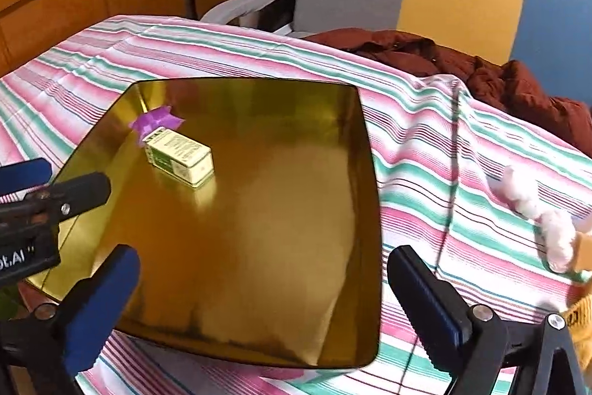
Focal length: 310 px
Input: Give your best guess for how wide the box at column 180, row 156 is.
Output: Roughly 1.6 inches.
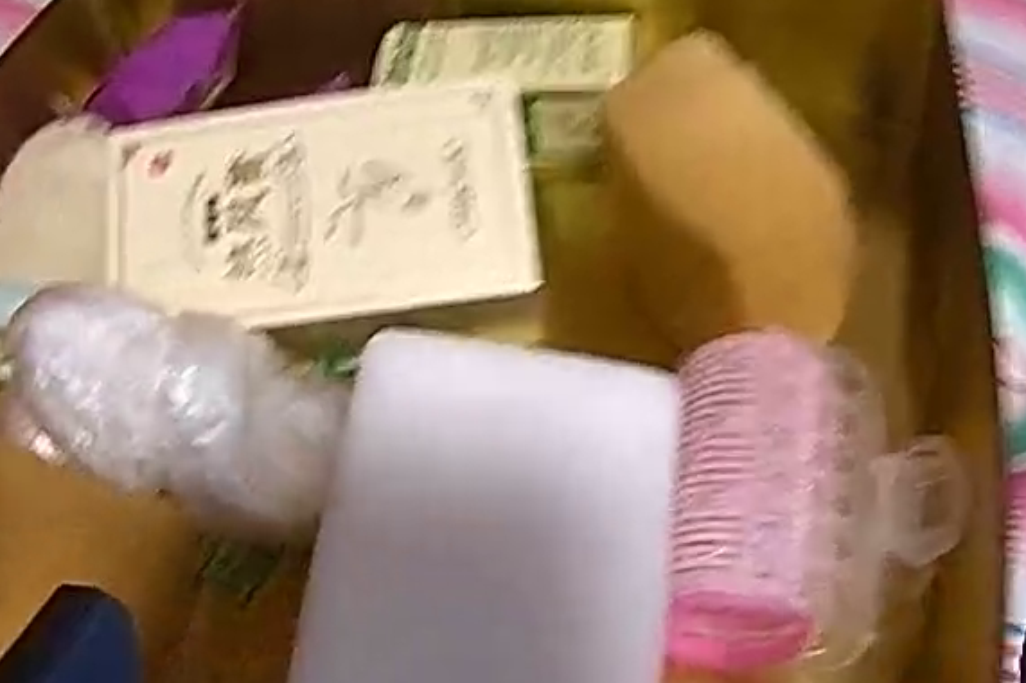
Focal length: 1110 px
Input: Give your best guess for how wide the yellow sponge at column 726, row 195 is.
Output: Roughly 2.0 inches.
